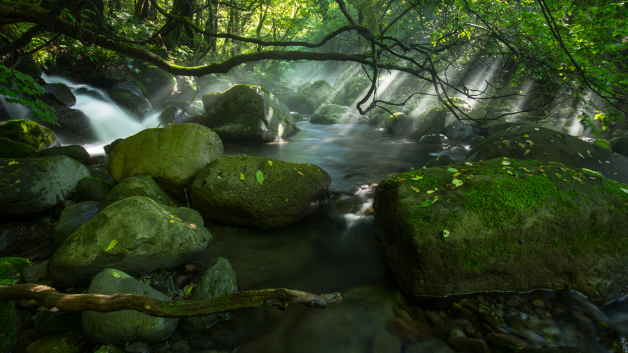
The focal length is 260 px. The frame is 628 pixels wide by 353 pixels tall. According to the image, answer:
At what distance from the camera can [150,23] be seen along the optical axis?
9.69 metres

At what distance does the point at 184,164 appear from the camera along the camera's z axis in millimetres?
4557

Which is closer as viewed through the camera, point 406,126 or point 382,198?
point 382,198

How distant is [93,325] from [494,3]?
824cm

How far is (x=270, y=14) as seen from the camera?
17.8 meters

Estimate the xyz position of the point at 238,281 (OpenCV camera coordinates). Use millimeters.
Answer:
(-961, 1334, 3291)

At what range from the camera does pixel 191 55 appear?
326 inches

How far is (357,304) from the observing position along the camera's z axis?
9.88 ft

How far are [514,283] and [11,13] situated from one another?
26.9 ft

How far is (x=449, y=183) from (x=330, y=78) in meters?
40.0

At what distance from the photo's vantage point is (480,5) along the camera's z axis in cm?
562

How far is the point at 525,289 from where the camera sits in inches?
116

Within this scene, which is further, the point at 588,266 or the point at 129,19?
the point at 129,19

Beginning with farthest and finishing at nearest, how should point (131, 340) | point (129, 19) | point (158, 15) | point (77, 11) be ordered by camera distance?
point (158, 15), point (129, 19), point (77, 11), point (131, 340)

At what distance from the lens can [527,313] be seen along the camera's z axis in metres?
2.73

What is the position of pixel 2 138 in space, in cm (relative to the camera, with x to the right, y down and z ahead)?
(-660, -80, 543)

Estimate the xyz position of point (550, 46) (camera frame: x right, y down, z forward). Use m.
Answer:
(4.07, -2.24, 4.44)

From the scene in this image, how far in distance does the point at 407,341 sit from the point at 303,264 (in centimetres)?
162

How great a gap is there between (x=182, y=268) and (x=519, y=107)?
59.8 ft

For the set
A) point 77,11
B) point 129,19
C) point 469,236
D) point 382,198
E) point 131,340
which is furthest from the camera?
point 129,19

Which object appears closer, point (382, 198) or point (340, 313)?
point (340, 313)

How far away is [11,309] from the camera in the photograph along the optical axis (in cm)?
241

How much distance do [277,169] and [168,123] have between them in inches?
408
